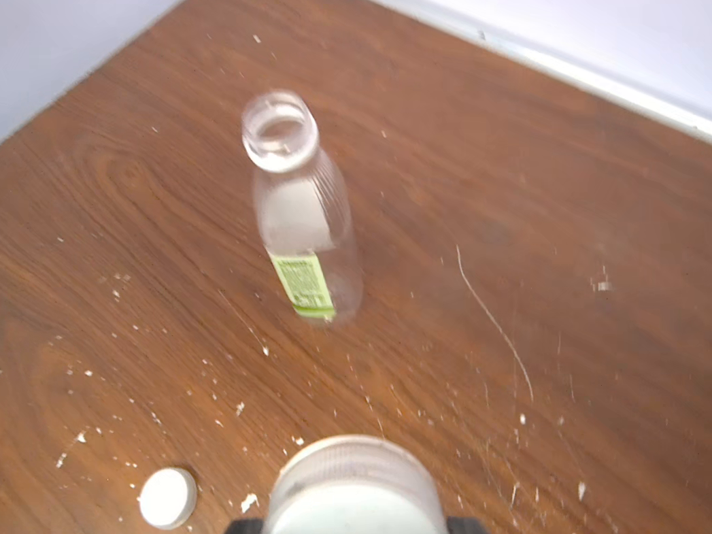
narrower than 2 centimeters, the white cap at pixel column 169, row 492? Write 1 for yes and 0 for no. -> 0
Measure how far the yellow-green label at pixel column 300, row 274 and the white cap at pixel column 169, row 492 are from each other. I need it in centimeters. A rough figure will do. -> Straight line: 19 centimeters.
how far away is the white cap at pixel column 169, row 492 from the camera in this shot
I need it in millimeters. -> Around 351 millimeters.
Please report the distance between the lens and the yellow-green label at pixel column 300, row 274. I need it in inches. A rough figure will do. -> Roughly 13 inches from the viewpoint.
